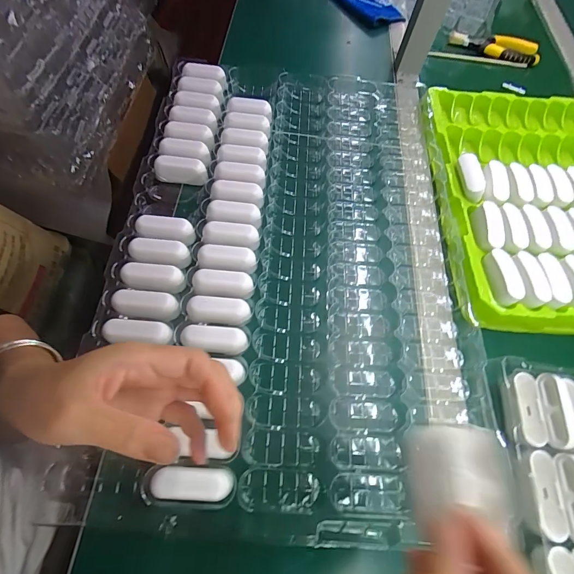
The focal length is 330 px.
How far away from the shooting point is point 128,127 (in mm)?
896

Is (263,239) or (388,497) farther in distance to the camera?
(263,239)

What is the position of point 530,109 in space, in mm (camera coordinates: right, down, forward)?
(390, -285, 524)

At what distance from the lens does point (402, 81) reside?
0.547m

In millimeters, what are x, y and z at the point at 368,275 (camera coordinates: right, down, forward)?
(95, -14, 385)

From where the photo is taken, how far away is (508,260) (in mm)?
378

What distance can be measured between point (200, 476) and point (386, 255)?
0.297 meters

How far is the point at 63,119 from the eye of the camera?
68.6 cm

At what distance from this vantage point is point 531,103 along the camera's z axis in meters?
0.522

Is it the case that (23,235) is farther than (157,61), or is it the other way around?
(157,61)

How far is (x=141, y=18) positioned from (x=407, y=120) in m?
0.940

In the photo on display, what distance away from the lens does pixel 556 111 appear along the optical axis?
526mm

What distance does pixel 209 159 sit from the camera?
1.364 feet

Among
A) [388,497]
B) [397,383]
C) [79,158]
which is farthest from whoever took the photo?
[79,158]

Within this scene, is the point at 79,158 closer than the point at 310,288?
No

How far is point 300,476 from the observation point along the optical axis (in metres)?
0.291

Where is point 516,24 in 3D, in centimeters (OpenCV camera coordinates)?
(61.4, -70.2, 87.4)

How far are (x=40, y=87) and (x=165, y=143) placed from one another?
0.385 metres

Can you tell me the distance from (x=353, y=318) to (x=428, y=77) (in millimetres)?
577

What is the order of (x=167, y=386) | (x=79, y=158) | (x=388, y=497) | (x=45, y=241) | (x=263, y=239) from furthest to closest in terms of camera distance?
(x=45, y=241)
(x=79, y=158)
(x=263, y=239)
(x=388, y=497)
(x=167, y=386)

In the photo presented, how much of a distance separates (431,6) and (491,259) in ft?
1.272

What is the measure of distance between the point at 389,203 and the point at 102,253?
2.850 feet

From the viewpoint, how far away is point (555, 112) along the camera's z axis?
0.527m
